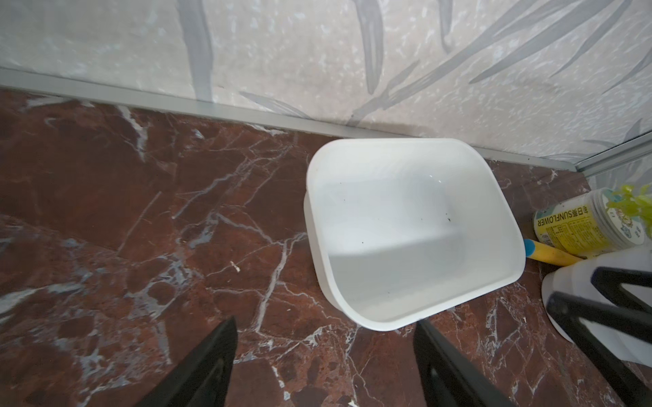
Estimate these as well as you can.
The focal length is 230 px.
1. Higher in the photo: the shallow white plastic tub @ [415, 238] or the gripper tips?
the shallow white plastic tub @ [415, 238]
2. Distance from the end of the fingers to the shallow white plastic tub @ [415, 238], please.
about 23 cm
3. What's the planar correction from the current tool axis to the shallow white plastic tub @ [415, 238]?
right by 12 cm, down by 8 cm
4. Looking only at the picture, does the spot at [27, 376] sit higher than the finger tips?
no
